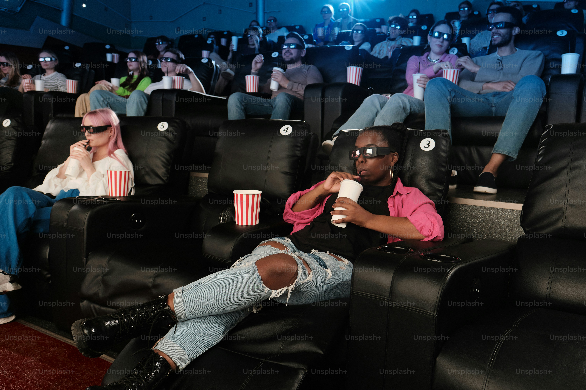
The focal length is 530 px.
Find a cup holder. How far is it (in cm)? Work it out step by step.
Pixel: (440, 257)
Edges: (419, 254), (461, 260)
Size in the image = sqrt((461 - 419)^2 + (260 - 254)^2) = 42 px
Actual size: about 10.9 cm
Depth = focal length * actual size / size in the image = 530 * 10.9 / 42 = 137.5 cm
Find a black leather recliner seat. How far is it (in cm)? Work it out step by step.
Pixel: (148, 180)
Edges: (17, 292), (160, 119)
Size in the image = sqrt((160 - 17)^2 + (292 - 119)^2) = 224 px
Actual size: about 106.7 cm
Depth = focal length * actual size / size in the image = 530 * 106.7 / 224 = 252.5 cm
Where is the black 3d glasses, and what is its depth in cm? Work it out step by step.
Pixel: (369, 152)
Edges: (348, 154), (395, 150)
Size in the image = sqrt((395 - 348)^2 + (154 - 150)^2) = 47 px
Actual size: about 16.1 cm
Depth = focal length * actual size / size in the image = 530 * 16.1 / 47 = 181.6 cm
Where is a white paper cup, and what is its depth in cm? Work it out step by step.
Pixel: (348, 193)
Edges: (335, 225), (354, 180)
Size in the image = sqrt((354 - 335)^2 + (225 - 180)^2) = 49 px
Actual size: about 15.7 cm
Depth = focal length * actual size / size in the image = 530 * 15.7 / 49 = 169.8 cm
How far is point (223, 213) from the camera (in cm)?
221.5
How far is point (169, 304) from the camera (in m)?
1.522
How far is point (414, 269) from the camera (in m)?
1.339
